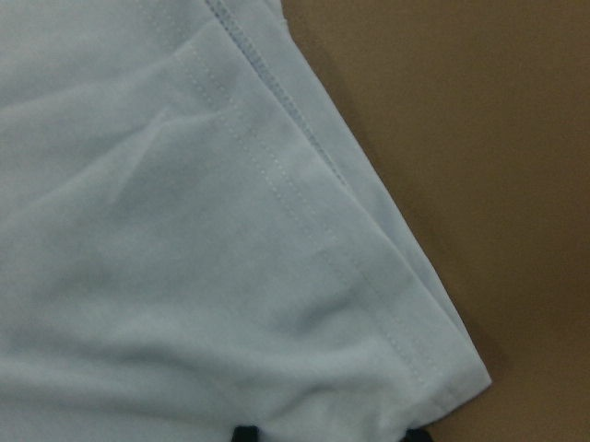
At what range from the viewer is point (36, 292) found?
14.4cm

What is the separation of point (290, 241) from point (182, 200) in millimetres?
41

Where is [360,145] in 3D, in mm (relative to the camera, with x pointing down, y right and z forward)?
(-27, 23, 153)

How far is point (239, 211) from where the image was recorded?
15.1 centimetres

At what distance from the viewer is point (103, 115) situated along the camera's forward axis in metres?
0.150

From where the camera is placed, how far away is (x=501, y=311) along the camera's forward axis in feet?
0.493

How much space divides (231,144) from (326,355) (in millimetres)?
81

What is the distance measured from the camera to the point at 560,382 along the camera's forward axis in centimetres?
14.9

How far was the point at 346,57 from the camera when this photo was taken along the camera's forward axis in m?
0.156

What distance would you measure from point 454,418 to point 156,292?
11.2cm

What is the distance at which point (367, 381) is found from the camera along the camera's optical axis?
145 mm

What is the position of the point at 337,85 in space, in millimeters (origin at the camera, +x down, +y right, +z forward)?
(-49, 15, 155)

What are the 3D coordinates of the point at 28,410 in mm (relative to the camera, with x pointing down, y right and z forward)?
(64, -90, 142)

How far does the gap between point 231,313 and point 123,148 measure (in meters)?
0.069

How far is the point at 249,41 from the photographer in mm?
155

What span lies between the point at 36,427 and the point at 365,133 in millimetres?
151

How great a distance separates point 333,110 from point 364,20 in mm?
36

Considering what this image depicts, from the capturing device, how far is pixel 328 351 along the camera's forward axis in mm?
146
